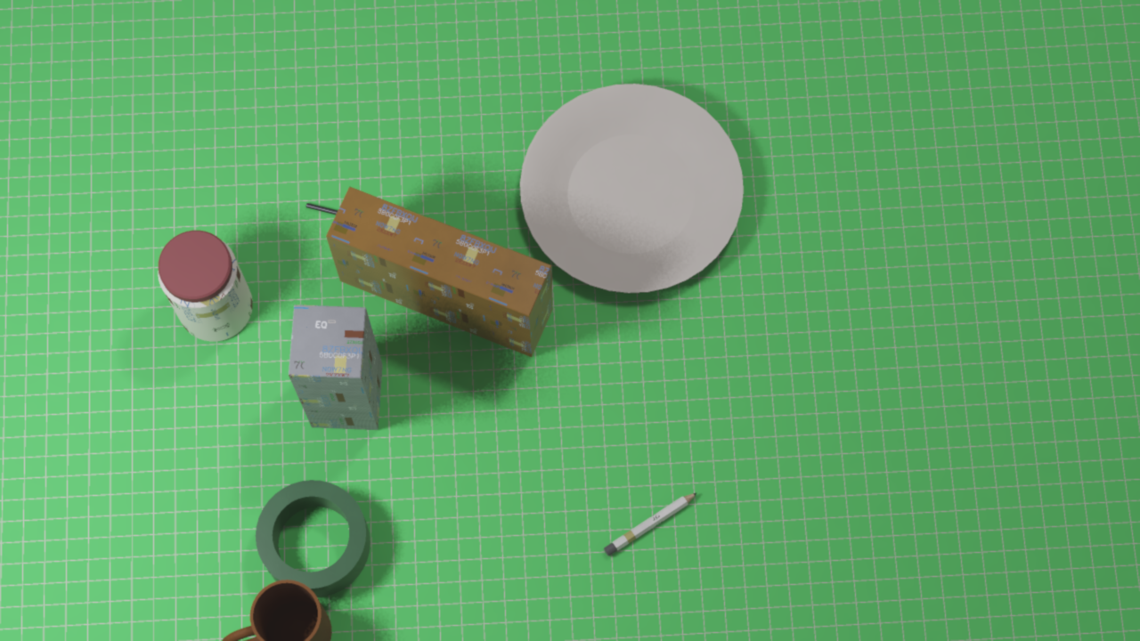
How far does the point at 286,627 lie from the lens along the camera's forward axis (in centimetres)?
221.4

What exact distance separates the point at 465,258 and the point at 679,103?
0.329 m

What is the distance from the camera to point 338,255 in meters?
2.238

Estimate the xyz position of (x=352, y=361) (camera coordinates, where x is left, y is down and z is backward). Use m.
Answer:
(0.205, 0.038, -2.096)

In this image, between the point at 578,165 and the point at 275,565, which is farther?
the point at 578,165

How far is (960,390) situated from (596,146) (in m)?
0.460

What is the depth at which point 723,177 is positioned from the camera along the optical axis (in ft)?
7.685

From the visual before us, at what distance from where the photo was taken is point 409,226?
219.3 cm

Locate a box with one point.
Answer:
[336, 367]

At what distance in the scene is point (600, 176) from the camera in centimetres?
235.7

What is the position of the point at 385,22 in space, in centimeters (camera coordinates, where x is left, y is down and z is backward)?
(20.0, -32.3, -241.5)

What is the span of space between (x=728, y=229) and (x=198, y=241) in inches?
21.48

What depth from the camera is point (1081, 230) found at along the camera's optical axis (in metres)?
2.342

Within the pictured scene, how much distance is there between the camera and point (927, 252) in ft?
7.661

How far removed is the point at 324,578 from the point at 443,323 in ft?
0.989

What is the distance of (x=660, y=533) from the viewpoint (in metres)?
2.246

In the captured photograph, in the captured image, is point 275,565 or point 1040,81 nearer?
point 275,565
